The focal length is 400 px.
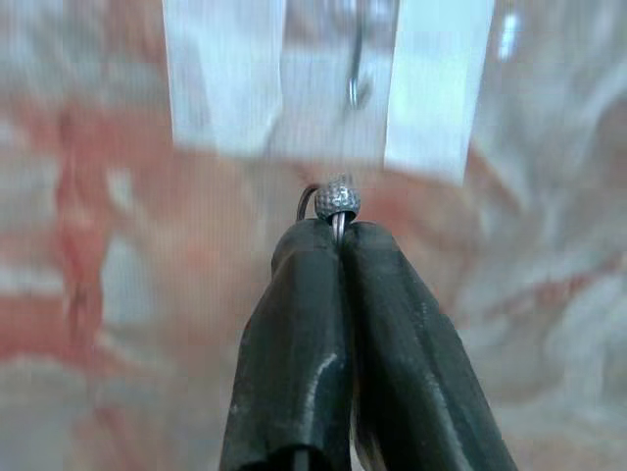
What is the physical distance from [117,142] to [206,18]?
4.8 centimetres

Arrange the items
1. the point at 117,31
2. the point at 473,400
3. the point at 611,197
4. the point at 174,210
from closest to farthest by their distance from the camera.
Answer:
the point at 473,400, the point at 117,31, the point at 174,210, the point at 611,197

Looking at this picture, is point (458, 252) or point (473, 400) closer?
point (473, 400)

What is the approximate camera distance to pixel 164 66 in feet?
0.398

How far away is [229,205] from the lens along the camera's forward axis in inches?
5.53

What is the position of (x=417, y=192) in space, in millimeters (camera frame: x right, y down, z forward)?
(40, -15, 149)

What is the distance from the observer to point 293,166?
139 millimetres

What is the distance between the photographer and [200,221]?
0.462ft

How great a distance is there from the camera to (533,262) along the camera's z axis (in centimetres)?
16.9

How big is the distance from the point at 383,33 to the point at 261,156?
0.186 feet

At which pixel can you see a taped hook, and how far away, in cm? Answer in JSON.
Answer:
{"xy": [357, 69], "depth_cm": 13.0}

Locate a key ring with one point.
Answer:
(334, 202)

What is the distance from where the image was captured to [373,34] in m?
0.127

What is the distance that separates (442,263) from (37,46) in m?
0.154

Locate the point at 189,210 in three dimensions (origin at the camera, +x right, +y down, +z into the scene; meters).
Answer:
(-0.043, -0.008, 0.139)

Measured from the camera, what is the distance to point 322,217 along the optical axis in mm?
107

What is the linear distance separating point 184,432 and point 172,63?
14.3 cm

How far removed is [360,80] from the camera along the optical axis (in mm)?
132

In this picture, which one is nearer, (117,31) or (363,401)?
(363,401)
